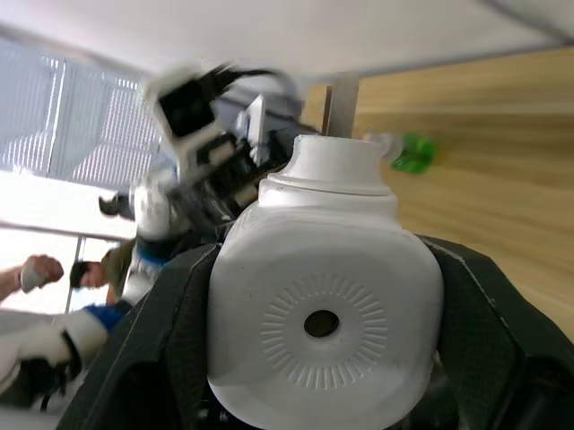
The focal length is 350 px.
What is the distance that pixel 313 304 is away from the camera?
80 mm

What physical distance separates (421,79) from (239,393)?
1.507 ft

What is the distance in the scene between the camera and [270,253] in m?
0.08

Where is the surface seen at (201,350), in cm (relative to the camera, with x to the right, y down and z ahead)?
(-1.9, 2.9, 7.8)

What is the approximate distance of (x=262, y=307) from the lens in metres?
0.08

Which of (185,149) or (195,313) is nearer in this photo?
(195,313)

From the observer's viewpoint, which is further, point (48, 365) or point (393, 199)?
point (48, 365)

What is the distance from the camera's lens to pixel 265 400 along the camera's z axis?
0.276 ft

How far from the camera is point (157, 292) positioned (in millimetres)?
71

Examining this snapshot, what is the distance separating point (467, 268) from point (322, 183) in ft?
0.12

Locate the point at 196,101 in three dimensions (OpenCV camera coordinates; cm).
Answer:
(-6.6, -8.6, 25.3)

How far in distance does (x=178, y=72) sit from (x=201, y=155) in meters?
0.06

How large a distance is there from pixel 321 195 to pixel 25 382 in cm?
34.9

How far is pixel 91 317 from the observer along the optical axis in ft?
1.21

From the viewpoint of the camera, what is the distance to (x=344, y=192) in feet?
0.27

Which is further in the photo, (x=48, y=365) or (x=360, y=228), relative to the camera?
(x=48, y=365)

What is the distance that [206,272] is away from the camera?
0.278 ft

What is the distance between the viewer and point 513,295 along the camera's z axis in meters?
0.07

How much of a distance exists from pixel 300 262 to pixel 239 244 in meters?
0.01

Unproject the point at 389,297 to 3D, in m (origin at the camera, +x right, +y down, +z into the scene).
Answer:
(0.023, 0.018, 0.079)
